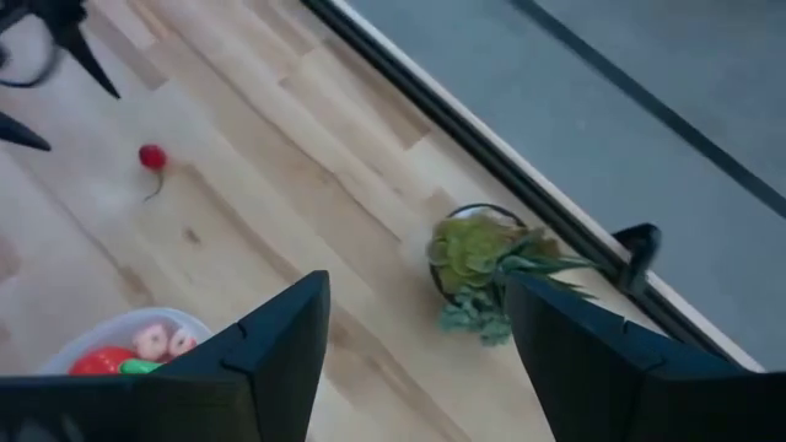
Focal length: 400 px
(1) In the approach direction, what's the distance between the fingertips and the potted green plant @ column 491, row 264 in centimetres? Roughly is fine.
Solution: 21 centimetres
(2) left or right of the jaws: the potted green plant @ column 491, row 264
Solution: right
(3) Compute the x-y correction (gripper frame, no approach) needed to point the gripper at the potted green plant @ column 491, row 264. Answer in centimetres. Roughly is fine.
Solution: right by 7 centimetres and down by 10 centimetres
